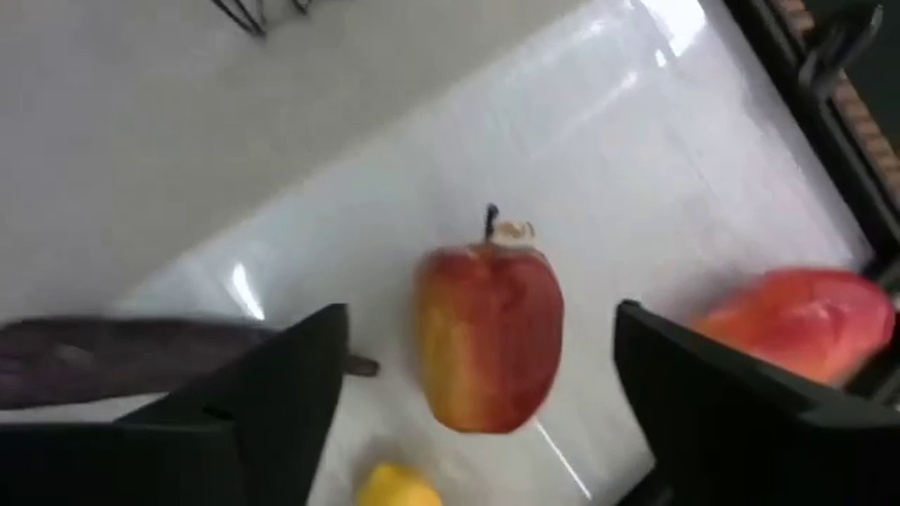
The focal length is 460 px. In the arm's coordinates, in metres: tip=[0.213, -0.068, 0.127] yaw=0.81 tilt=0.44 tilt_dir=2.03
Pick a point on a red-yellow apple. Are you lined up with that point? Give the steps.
Red-yellow apple: at (488, 335)
Going straight down, the gripper lands at: (445, 309)
Gap right in the image ≈ 0.017 m
Gap up in the image ≈ -0.010 m
Image right, in the arm's axes = (cos(yaw), sin(yaw)) = (cos(0.81), sin(0.81)) = (0.689, 0.724)
Image up, in the arm's axes = (-sin(yaw), cos(yaw)) = (-0.724, 0.689)
Move = gap right * image right + gap up * image up = 0.017 * (0.689, 0.724) + (-0.010) * (-0.724, 0.689) = (0.019, 0.005) m
Target = tip + move = (0.213, -0.068) + (0.019, 0.005) = (0.232, -0.063) m
Distance to move = sqrt(0.019^2 + 0.005^2) = 0.01965 m
Lined up (within 0.02 m)? 0.01965 < 0.02, so yes
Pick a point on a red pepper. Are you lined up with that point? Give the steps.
Red pepper: at (795, 322)
Going straight down, the gripper lands at: (445, 309)
Gap right in the image ≈ 0.181 m
Gap up in the image ≈ -0.010 m
Image right, in the arm's axes = (cos(yaw), sin(yaw)) = (cos(0.81), sin(0.81)) = (0.689, 0.724)
Image up, in the arm's axes = (-sin(yaw), cos(yaw)) = (-0.724, 0.689)
Move = gap right * image right + gap up * image up = 0.181 * (0.689, 0.724) + (-0.010) * (-0.724, 0.689) = (0.132, 0.124) m
Target = tip + move = (0.213, -0.068) + (0.132, 0.124) = (0.345, 0.056) m
Distance to move = sqrt(0.132^2 + 0.124^2) = 0.181 m
Lined up (within 0.02 m)? 0.181 >= 0.02, so no
